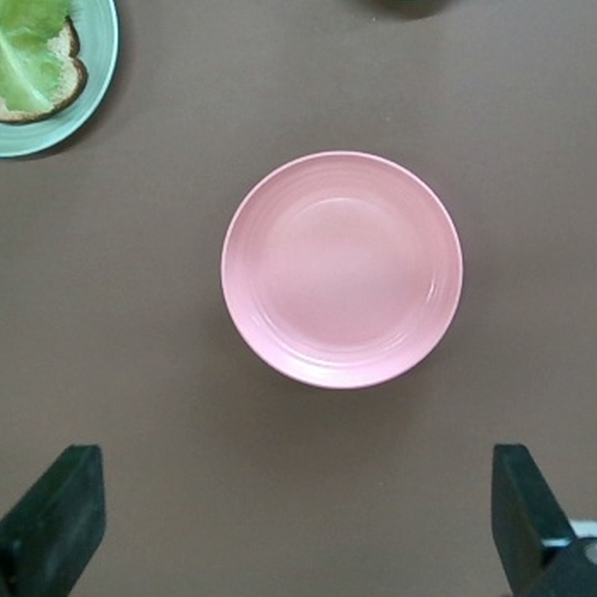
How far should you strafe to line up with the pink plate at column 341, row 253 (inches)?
With respect to the gripper tips, the lateral displacement of the pink plate at column 341, row 253 is 0.4 inches to the right.
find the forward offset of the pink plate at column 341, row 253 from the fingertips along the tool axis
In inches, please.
The approach-axis offset between the TCP and the pink plate at column 341, row 253 is 15.8 inches.
